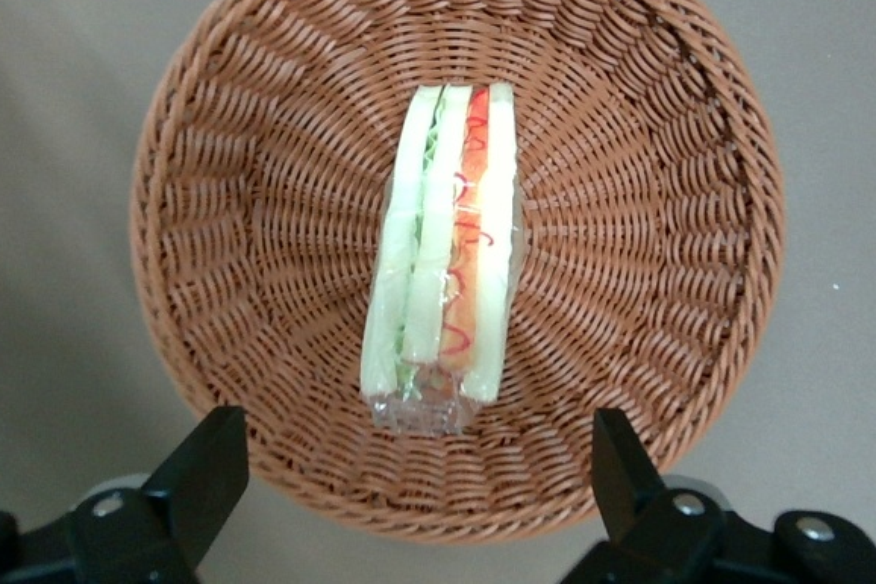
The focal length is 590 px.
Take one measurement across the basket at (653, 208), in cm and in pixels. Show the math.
True size ≈ 29.1 cm
Edges: (132, 220), (782, 220)
Apparent size = 782 - 132 = 650 px
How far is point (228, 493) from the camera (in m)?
0.14
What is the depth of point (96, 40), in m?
0.31
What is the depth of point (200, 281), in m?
0.29
